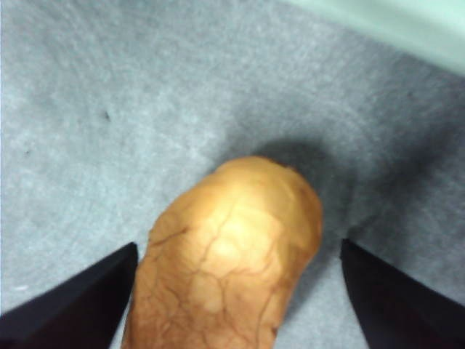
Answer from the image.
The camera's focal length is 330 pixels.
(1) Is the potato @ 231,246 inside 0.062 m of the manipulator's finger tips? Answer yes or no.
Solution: yes
